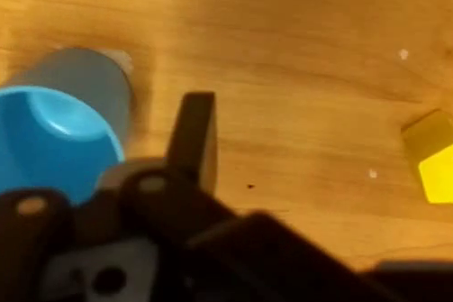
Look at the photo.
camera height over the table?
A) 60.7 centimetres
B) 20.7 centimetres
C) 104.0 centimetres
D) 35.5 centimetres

D) 35.5 centimetres

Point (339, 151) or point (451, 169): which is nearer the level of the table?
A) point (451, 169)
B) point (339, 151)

B) point (339, 151)

